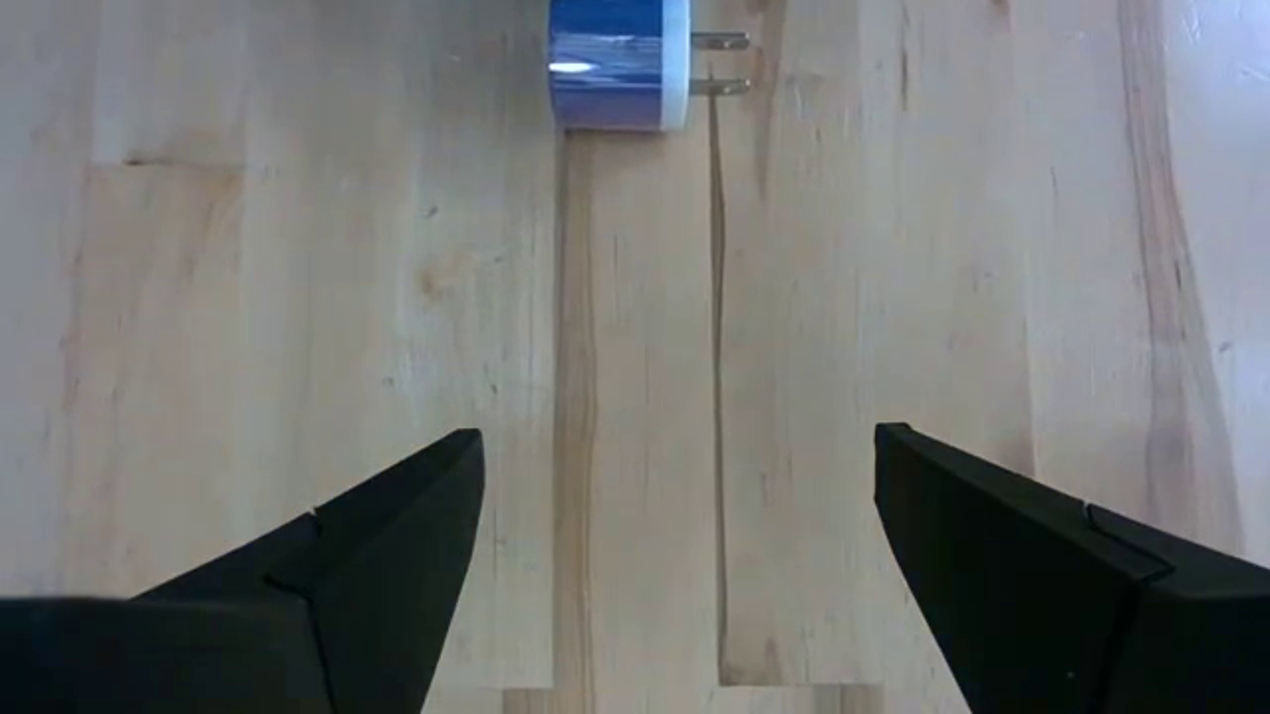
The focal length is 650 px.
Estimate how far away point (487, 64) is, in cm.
18.3
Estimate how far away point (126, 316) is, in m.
0.18
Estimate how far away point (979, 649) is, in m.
0.08
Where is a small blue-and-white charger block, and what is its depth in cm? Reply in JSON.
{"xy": [620, 56], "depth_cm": 15.4}
